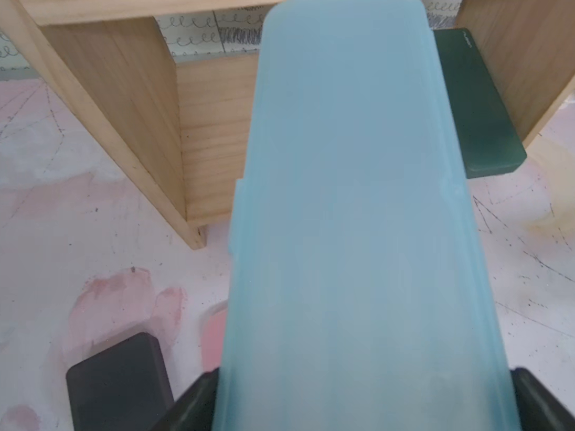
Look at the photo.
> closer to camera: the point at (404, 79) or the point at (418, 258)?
point at (418, 258)
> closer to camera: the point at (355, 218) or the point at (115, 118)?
point at (355, 218)
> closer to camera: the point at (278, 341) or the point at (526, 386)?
point at (526, 386)
